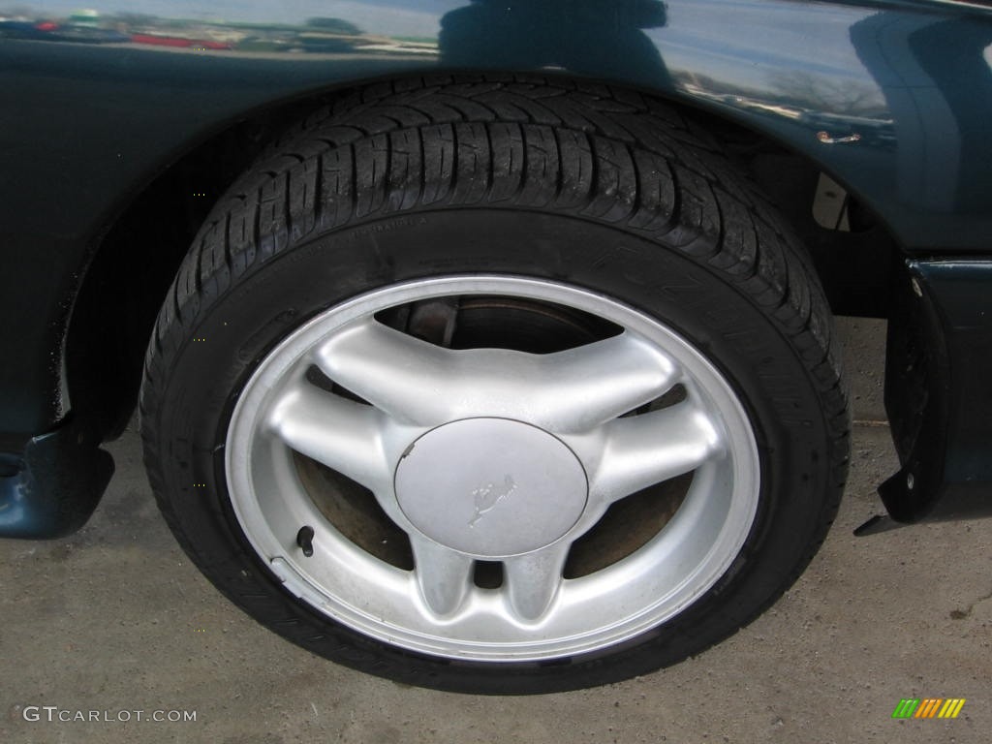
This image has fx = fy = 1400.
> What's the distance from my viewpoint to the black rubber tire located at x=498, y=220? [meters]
1.15
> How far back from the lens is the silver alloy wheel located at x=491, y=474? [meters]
1.28
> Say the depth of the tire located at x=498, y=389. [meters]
1.25
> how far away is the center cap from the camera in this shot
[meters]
1.29
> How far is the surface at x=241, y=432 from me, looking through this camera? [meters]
1.26
